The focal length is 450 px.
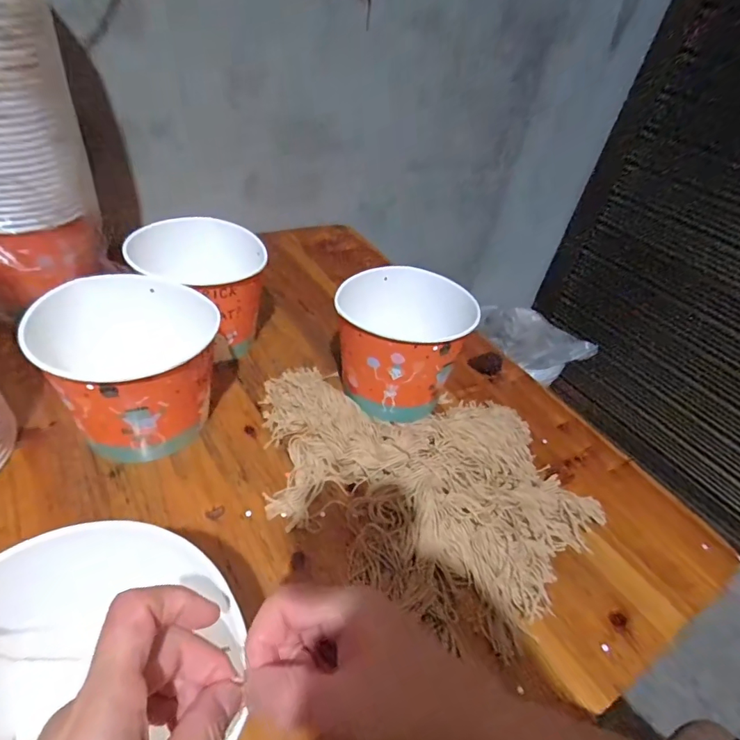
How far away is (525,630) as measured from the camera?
15.34 inches

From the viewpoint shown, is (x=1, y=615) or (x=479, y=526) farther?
(x=479, y=526)

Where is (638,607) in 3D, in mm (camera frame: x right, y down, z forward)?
(253, 224, 425)

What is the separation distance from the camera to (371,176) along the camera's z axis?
1014mm

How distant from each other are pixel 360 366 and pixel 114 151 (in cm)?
53.1

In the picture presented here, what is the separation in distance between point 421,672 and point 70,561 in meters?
0.267

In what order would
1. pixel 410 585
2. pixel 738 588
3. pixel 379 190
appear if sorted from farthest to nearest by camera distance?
1. pixel 738 588
2. pixel 379 190
3. pixel 410 585

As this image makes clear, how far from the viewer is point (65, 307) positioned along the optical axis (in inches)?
17.01

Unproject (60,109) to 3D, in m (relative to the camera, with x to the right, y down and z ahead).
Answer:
(-0.347, -0.292, 0.507)

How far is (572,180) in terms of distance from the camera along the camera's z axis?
1293 mm

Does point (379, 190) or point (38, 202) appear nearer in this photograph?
point (38, 202)

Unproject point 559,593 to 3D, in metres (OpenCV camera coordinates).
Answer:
(0.177, 0.209, 0.421)

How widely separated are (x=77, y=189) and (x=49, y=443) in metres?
0.311

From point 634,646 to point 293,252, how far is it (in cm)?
75.1

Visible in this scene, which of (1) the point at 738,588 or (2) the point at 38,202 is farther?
(1) the point at 738,588

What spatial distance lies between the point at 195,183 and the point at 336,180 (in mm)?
320

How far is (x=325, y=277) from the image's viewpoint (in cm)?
79.2

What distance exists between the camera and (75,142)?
0.536 m

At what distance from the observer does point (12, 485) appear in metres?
0.429

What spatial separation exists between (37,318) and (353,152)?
741 millimetres

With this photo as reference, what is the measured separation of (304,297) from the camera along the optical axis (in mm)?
736

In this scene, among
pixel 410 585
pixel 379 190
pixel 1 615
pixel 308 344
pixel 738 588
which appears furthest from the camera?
pixel 738 588

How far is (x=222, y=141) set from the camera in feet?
2.513
